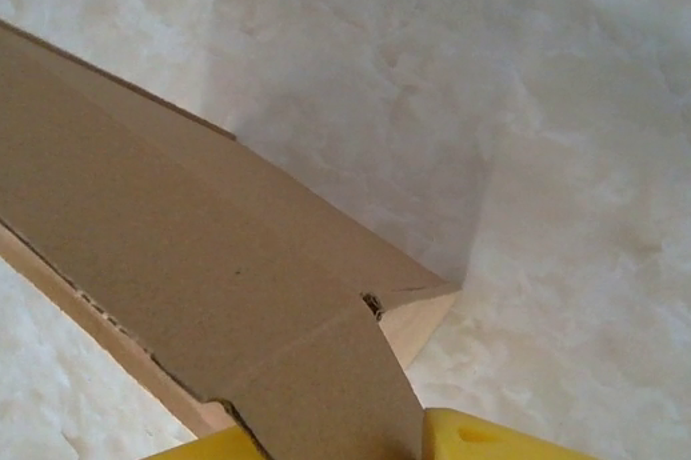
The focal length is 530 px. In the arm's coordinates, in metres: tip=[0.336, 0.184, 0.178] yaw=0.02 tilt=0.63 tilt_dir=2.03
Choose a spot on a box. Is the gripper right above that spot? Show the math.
Box: at (246, 300)
Spot straight below the gripper: (366, 434)
Gap right in the image ≈ -0.016 m
Gap up in the image ≈ 0.024 m
Image right, in the arm's axes = (cos(yaw), sin(yaw)) = (cos(0.02), sin(0.02)) = (1.000, 0.020)
Image up, in the arm's axes = (-sin(yaw), cos(yaw)) = (-0.020, 1.000)
Move = gap right · image right + gap up · image up = -0.016 · (1.000, 0.020) + 0.024 · (-0.020, 1.000) = (-0.016, 0.024) m
New position = tip + move = (0.336, 0.184) + (-0.016, 0.024) = (0.320, 0.208) m
Length of the move = √((-0.016)² + 0.024²) = 0.029 m
Lined up (within 0.02 m)? 0.029 ≥ 0.02, so no
